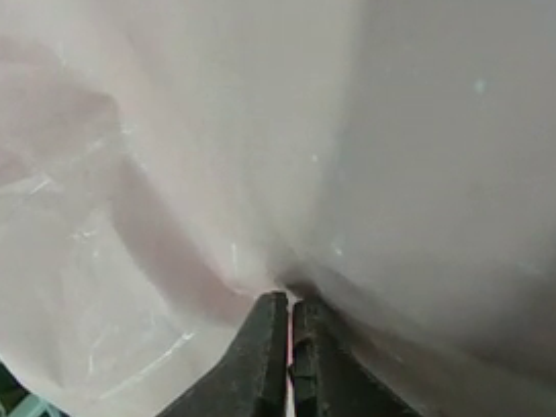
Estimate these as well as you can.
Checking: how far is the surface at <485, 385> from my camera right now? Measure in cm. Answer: Approximately 11.4cm.
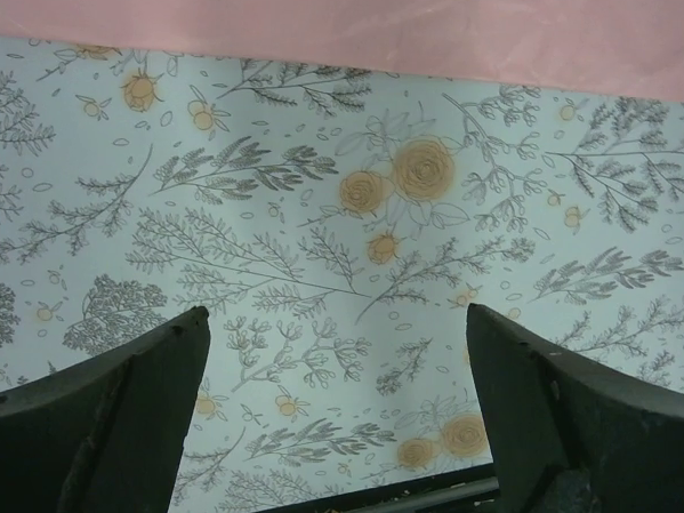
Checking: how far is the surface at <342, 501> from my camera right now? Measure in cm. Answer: Approximately 34.5cm.
